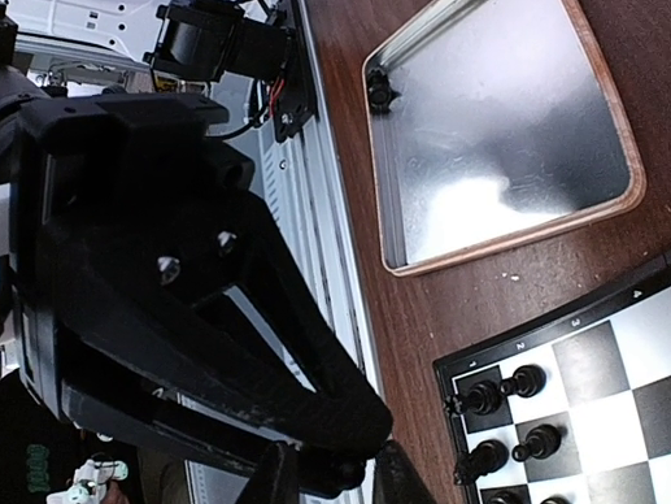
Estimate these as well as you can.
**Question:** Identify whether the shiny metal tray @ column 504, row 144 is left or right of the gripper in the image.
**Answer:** right

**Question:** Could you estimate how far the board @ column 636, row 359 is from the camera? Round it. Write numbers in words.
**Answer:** fourteen centimetres

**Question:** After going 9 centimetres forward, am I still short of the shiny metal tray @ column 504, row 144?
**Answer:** yes

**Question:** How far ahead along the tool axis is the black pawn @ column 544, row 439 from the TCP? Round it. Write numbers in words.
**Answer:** five centimetres

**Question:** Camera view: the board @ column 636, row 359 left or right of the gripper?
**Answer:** right

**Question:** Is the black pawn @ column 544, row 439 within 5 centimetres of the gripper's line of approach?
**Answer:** no

